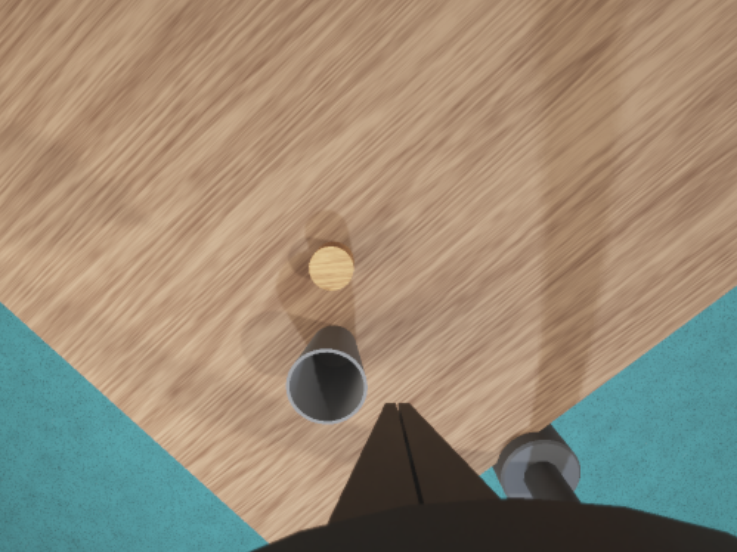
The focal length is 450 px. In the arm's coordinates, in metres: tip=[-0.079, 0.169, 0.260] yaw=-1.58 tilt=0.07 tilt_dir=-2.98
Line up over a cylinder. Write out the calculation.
Cylinder: at (331, 266)
Where the gripper would land: (373, 259)
Gap right in the image ≈ -0.040 m
Gap up in the image ≈ 0.000 m
Image right, in the arm's axes = (cos(yaw), sin(yaw)) = (cos(-1.58), sin(-1.58)) = (-0.009, -1.000)
Image up, in the arm's axes = (-sin(yaw), cos(yaw)) = (1.000, -0.009)
Move = gap right × image right + gap up × image up = -0.040 × (-0.009, -1.000) + 0.000 × (1.000, -0.009) = (0.000, 0.040) m
Target = tip + move = (-0.079, 0.169) + (0.000, 0.040) = (-0.079, 0.209) m
Length of the move = √(0.000² + 0.040²) = 0.040 m
Lined up before the move (within 0.02 m)? 0.040 ≥ 0.02, so no
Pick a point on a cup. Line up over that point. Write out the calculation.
Cup: at (328, 378)
Where the gripper would land: (373, 259)
Gap right in the image ≈ -0.046 m
Gap up in the image ≈ -0.119 m
Image right, in the arm's axes = (cos(yaw), sin(yaw)) = (cos(-1.58), sin(-1.58)) = (-0.009, -1.000)
Image up, in the arm's axes = (-sin(yaw), cos(yaw)) = (1.000, -0.009)
Move = gap right × image right + gap up × image up = -0.046 × (-0.009, -1.000) + (-0.119) × (1.000, -0.009) = (-0.119, 0.047) m
Target = tip + move = (-0.079, 0.169) + (-0.119, 0.047) = (-0.198, 0.216) m
Length of the move = √((-0.119)² + 0.047²) = 0.128 m
Lined up before the move (within 0.02 m)? 0.128 ≥ 0.02, so no
